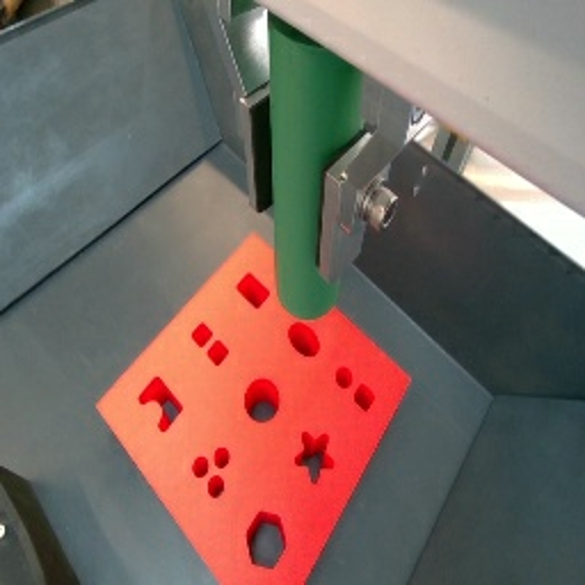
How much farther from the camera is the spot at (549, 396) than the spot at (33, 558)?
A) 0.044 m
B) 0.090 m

B

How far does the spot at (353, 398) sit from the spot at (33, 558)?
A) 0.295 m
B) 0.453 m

A

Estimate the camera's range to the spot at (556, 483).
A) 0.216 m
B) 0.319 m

B

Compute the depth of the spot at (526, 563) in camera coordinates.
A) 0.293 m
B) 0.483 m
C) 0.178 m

A

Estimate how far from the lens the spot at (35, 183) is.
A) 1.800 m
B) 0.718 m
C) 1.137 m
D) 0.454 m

D

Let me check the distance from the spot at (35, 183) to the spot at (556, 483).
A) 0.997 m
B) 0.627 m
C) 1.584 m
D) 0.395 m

B

